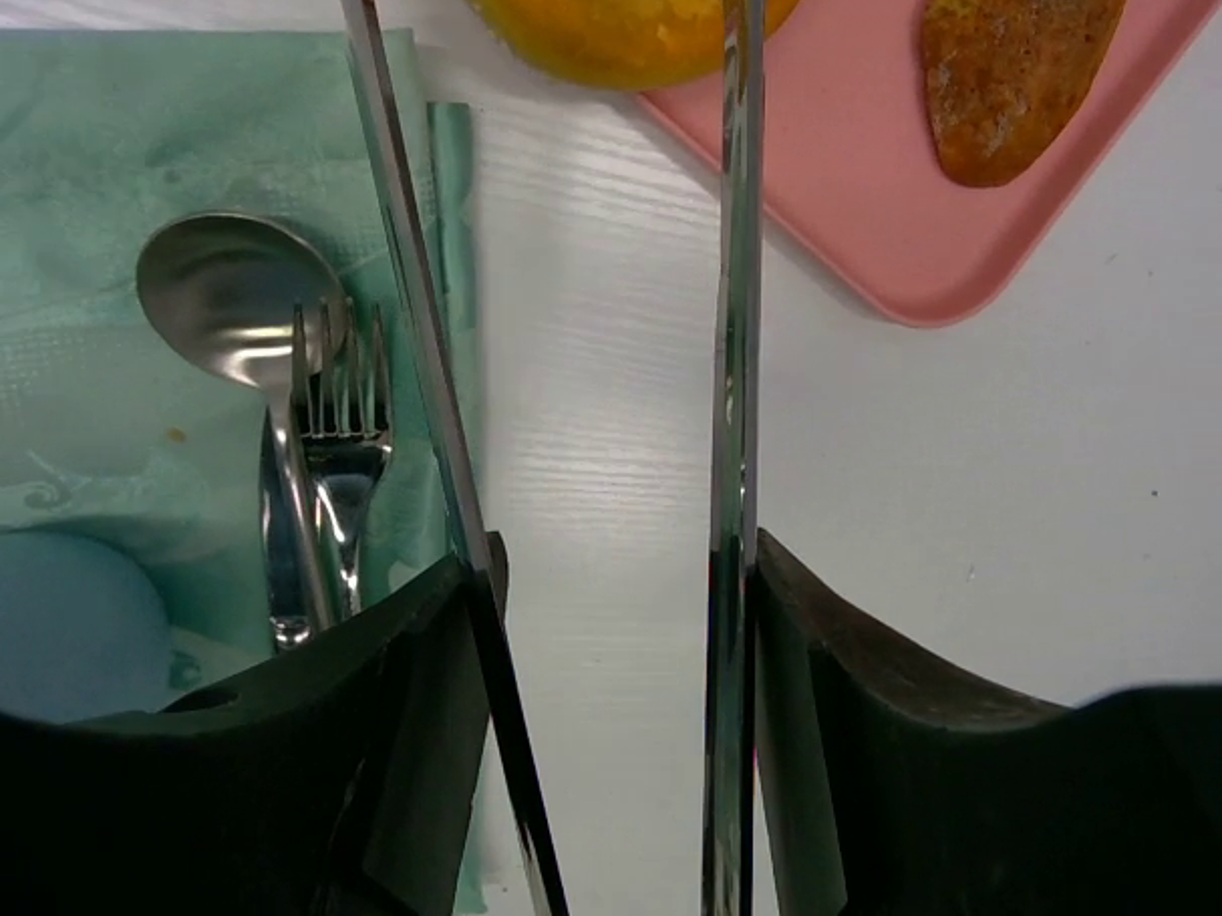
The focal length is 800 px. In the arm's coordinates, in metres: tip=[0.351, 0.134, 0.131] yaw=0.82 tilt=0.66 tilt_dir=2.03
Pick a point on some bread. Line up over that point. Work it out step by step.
Bread: pixel (604, 1)
Spot straight below the gripper: (544, 420)
Error right in the picture ≈ 0.010 m
Error up in the picture ≈ 0.104 m
Picture right, in the arm's axes = (cos(yaw), sin(yaw)) = (cos(0.82), sin(0.82)) = (0.682, 0.731)
Picture up, in the arm's axes = (-sin(yaw), cos(yaw)) = (-0.731, 0.682)
Move = error right · picture right + error up · picture up = 0.010 · (0.682, 0.731) + 0.104 · (-0.731, 0.682) = (-0.069, 0.078) m
Goal = tip + move = (0.351, 0.134) + (-0.069, 0.078) = (0.282, 0.212) m
Length of the move = √((-0.069)² + 0.078²) = 0.104 m
Lined up before moving (within 0.02 m)? 0.104 ≥ 0.02, so no
